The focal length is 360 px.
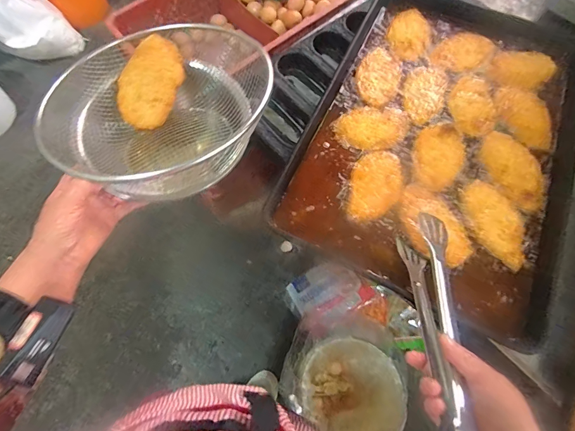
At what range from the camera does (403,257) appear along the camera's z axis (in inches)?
21.54

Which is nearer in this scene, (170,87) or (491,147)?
(170,87)

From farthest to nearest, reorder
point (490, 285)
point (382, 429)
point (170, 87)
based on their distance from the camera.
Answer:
point (382, 429), point (490, 285), point (170, 87)

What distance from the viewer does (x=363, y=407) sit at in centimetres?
107.9

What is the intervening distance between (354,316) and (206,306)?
1.639 ft

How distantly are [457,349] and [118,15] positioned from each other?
0.903 meters

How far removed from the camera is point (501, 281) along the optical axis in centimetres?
55.2

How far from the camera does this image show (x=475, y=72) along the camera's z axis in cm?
68.6

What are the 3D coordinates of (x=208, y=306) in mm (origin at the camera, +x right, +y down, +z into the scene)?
(-279, 307, 1289)

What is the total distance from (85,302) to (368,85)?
120.6 centimetres

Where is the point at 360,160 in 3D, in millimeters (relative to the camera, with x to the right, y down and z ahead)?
(119, -95, 612)

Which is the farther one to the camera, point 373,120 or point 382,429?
point 382,429

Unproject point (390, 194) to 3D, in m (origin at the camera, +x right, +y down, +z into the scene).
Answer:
(0.162, -0.036, 0.592)

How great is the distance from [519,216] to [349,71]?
0.372 metres

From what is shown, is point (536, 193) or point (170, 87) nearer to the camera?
point (170, 87)

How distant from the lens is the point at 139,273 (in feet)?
4.375

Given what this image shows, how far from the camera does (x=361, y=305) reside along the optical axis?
1245mm

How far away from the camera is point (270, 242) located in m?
1.355

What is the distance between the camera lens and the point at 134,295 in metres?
1.307

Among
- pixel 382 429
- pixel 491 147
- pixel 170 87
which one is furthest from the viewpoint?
pixel 382 429

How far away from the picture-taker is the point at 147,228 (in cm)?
137.7

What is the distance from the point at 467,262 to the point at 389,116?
0.268m

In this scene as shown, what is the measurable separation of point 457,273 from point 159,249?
1.085m
